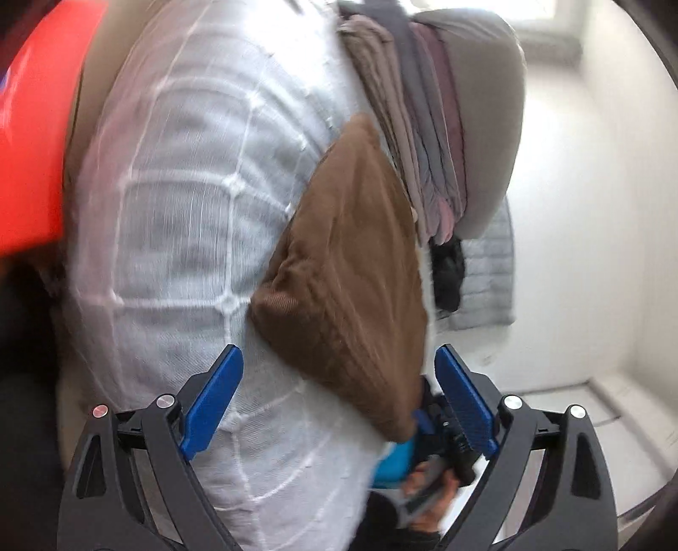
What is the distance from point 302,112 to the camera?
22.0 cm

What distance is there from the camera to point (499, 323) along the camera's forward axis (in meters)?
1.798

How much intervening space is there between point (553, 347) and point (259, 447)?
2542 millimetres

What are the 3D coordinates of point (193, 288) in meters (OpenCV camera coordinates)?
(-0.078, 0.007, 0.127)

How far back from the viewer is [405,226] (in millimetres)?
442

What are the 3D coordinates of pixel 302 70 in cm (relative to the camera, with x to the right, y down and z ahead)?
(-3.8, -22.8, 22.1)

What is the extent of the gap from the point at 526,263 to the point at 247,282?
2.311 meters

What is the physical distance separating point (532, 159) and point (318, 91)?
2.429 m

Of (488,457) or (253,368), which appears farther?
(253,368)

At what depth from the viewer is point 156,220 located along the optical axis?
110 mm

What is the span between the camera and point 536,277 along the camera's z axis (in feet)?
5.689

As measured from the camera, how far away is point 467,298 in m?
1.860

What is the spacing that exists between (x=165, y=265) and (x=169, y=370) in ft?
0.180

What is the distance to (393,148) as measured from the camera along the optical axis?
0.669m

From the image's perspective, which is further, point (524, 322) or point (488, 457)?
point (524, 322)

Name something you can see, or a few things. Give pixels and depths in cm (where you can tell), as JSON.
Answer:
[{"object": "white bedspread", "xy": [178, 221], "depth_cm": 12.0}, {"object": "brown garment", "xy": [348, 293]}]

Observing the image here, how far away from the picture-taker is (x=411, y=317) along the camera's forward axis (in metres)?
0.486

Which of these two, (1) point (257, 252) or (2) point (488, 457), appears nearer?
(2) point (488, 457)
